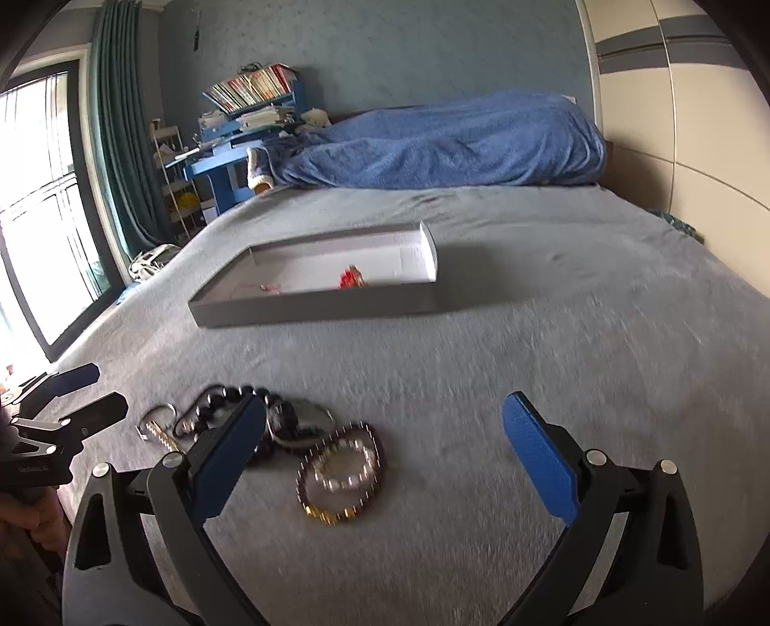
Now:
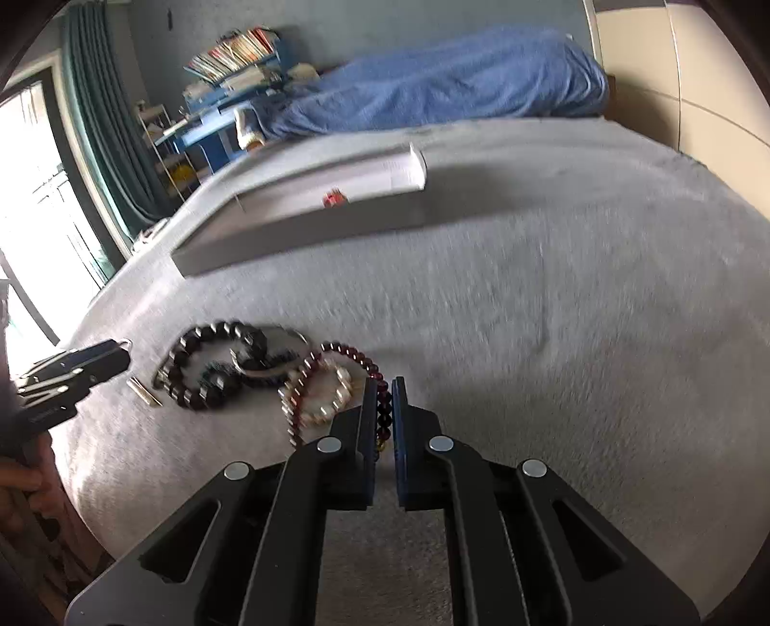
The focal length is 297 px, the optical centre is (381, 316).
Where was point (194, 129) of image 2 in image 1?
[204, 158]
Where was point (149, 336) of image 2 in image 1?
[165, 381]
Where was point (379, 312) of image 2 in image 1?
[395, 396]
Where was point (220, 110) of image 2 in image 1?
[232, 144]
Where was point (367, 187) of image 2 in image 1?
[379, 261]
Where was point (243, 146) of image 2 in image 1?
[252, 186]
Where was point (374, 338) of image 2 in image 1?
[391, 419]
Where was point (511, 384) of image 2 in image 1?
[501, 462]
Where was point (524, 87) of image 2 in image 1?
[527, 155]
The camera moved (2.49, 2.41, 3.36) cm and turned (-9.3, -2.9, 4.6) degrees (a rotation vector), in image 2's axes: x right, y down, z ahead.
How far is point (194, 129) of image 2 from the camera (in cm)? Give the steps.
In image 1: (204, 158)
Lens distortion: too large to triangulate
Depth ≈ 121.8 cm
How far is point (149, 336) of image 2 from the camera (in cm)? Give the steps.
In image 1: (165, 381)
Lens distortion: too large to triangulate
Depth ≈ 23.1 cm
